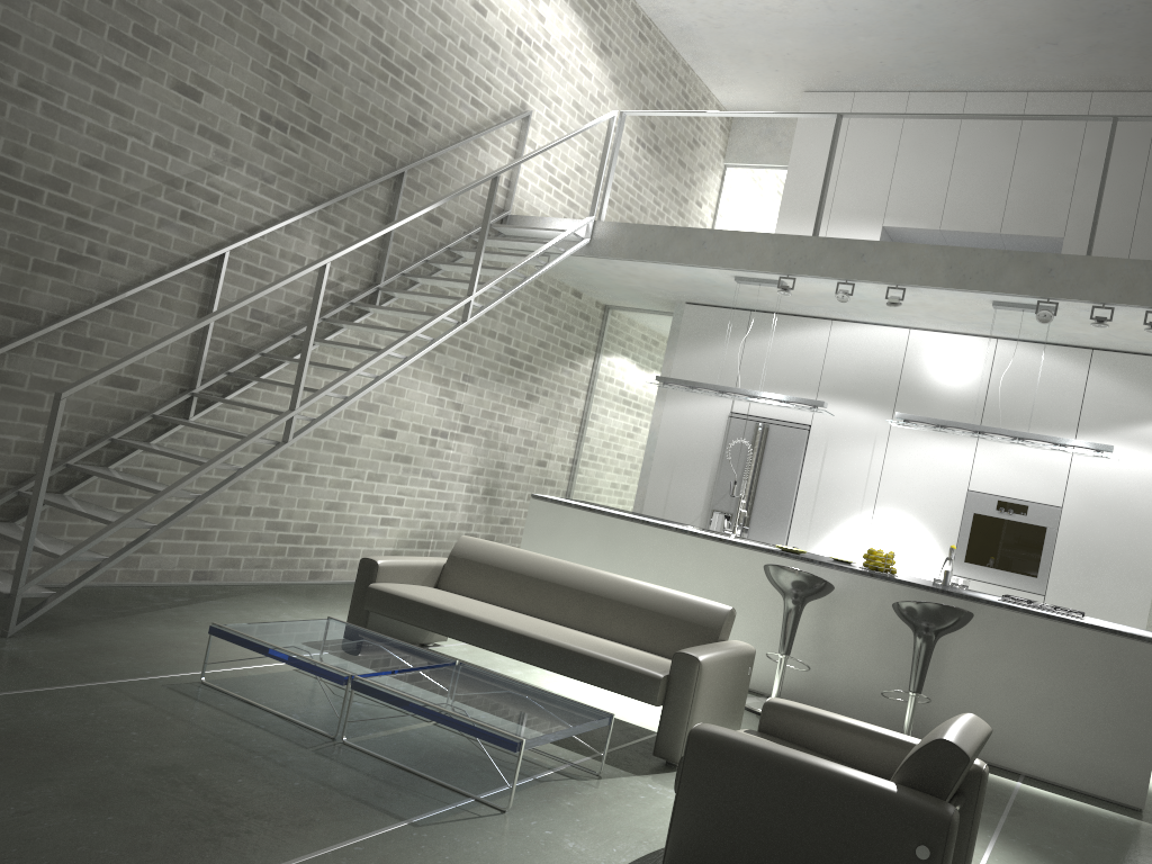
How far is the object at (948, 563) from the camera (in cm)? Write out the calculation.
Opposite edges: (951, 544), (945, 587)
Actual size ≈ 29.6 cm
Size in the image = √((951 - 945)² + (587 - 544)²) = 43 px
Focal length ≈ 1000 px
Distance from the camera = focal length × actual size / size in the image = 1000 × 29.6 / 43 = 688.4 cm
